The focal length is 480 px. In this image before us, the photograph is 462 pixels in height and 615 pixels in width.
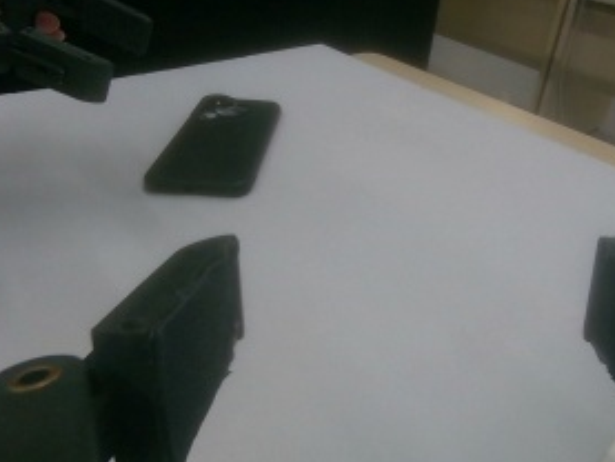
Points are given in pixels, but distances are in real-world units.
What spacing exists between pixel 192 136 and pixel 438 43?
186.3 centimetres

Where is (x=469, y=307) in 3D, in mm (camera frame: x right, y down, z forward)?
(92, 44, 265)

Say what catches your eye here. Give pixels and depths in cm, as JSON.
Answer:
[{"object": "phone", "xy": [214, 145], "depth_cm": 41.0}]

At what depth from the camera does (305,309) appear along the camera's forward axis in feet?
0.874

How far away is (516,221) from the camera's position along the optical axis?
1.093 ft

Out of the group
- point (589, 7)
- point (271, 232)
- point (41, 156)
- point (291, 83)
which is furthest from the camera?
point (589, 7)

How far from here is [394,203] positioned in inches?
13.85

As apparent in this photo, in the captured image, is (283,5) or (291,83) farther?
(283,5)

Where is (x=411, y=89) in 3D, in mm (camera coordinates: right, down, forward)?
(119, -160, 537)

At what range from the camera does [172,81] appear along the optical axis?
1.779ft

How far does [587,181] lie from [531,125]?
0.478 feet

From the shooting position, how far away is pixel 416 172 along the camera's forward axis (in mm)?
391

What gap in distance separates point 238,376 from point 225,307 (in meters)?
0.154

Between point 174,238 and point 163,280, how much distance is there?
24.6cm

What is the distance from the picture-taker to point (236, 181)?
1.193 feet

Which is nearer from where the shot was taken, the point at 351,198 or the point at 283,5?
the point at 351,198

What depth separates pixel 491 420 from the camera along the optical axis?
20.7cm

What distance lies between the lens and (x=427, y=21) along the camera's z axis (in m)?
1.465
